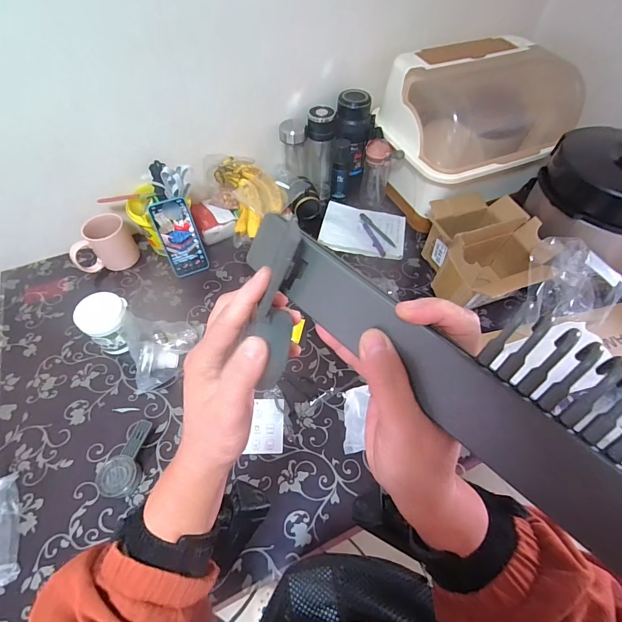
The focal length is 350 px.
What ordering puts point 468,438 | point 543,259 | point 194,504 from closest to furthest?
1. point 468,438
2. point 194,504
3. point 543,259

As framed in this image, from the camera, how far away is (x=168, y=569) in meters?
0.23

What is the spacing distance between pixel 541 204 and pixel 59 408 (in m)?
1.04

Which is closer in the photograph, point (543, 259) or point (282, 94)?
point (543, 259)

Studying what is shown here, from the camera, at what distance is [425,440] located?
18.3 centimetres

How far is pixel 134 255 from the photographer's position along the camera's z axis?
2.806 feet

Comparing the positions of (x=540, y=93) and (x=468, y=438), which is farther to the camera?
(x=540, y=93)

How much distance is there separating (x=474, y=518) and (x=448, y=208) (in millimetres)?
710

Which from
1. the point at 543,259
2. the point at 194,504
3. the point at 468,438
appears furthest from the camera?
the point at 543,259

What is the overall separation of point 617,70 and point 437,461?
115.9 centimetres

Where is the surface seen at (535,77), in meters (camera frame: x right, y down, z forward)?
(0.498, -0.520, 0.777)

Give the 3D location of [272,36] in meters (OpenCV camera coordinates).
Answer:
(-0.083, -0.596, 0.759)

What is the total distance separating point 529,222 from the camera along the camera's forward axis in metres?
0.71

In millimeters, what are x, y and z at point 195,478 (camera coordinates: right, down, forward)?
(-76, 111, 232)

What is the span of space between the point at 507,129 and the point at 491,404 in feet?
2.78

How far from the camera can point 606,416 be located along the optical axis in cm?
15.1

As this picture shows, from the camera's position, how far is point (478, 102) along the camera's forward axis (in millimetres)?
774

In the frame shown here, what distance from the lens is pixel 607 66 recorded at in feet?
2.85

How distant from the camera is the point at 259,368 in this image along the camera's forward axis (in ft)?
0.69

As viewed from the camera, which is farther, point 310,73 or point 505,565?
point 310,73

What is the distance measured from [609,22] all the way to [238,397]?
123.5cm

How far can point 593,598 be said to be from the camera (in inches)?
8.21

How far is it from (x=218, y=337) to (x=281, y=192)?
708 mm
